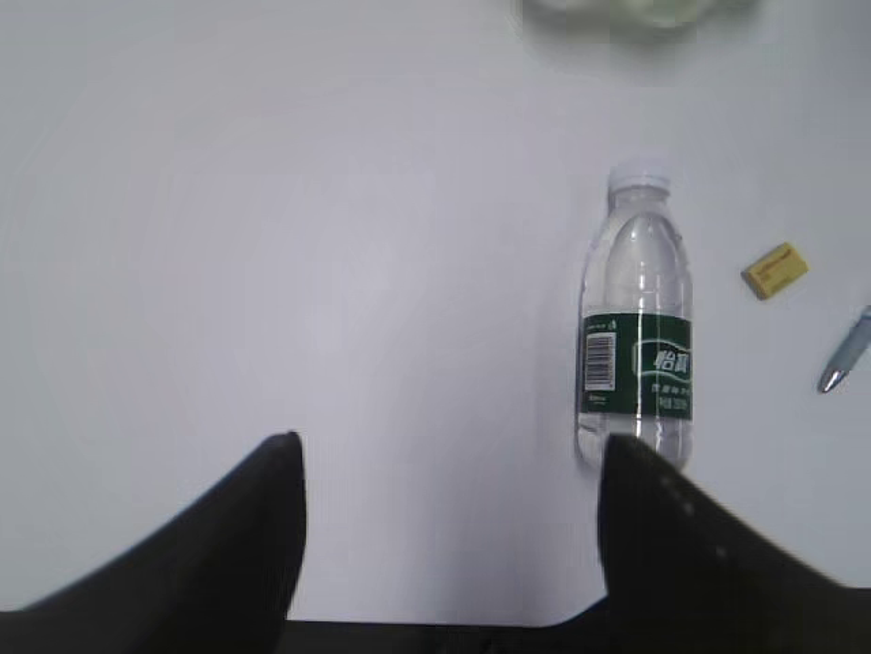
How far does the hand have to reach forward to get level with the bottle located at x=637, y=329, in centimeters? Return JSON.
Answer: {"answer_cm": 23.2}
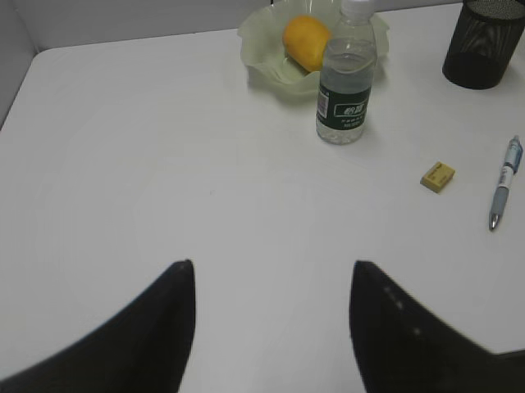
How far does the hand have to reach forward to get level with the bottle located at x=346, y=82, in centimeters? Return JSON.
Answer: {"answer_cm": 33.9}
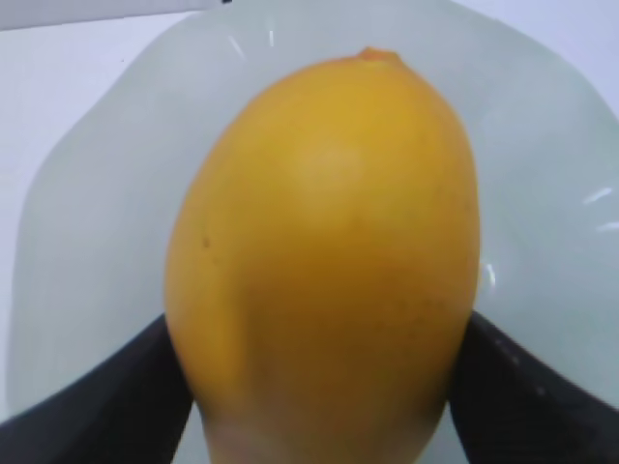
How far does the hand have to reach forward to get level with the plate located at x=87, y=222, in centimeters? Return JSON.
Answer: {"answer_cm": 5.8}
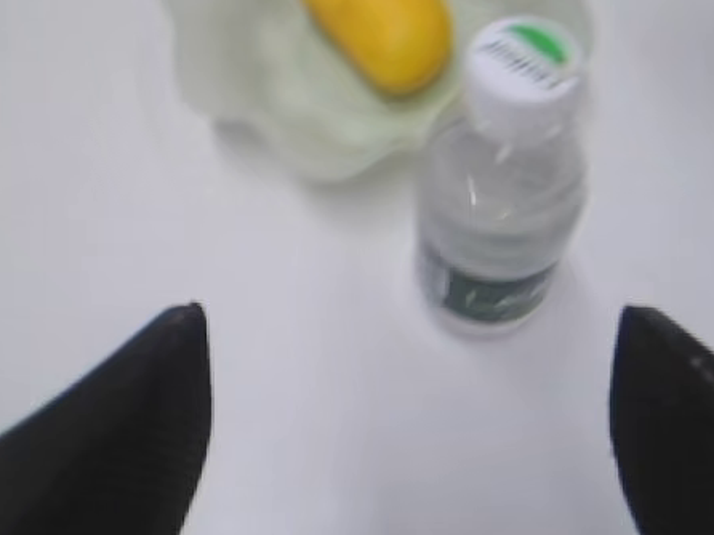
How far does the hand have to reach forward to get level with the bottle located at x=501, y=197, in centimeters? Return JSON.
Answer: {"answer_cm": 13.0}
